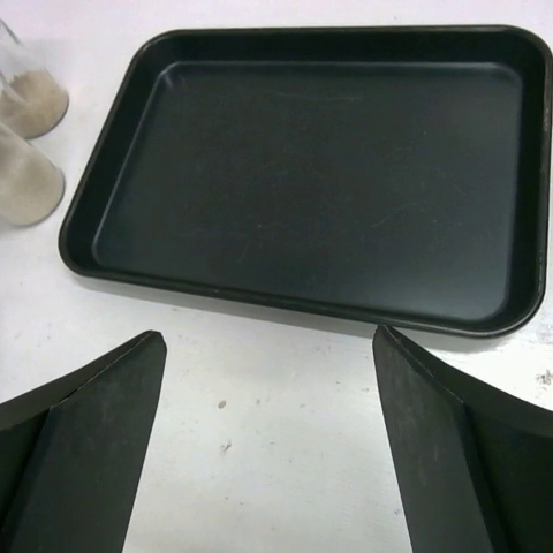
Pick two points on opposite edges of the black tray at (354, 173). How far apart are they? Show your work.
Actual size: about 34.0 cm
Edge pixels: (87, 165), (548, 183)
Size in pixels = sqrt((548 - 87)^2 + (183 - 165)^2) = 461 px
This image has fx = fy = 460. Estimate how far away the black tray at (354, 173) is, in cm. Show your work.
Distance = focal length * actual size / size in pixels = 460 * 34.0 / 461 = 33.9 cm
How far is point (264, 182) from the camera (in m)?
0.35
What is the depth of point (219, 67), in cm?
41.0
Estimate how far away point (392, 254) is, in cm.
31.1
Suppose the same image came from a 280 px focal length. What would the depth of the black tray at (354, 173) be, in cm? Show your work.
Distance = focal length * actual size / size in pixels = 280 * 34.0 / 461 = 20.7 cm
